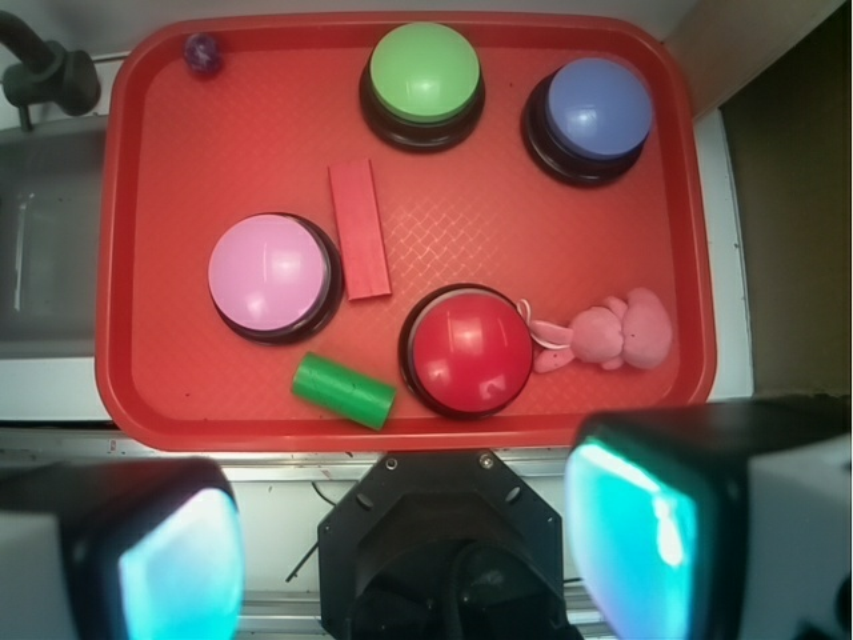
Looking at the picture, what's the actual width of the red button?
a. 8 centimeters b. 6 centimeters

a

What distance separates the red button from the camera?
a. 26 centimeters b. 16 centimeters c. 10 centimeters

a

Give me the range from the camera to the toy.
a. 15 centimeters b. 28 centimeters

b

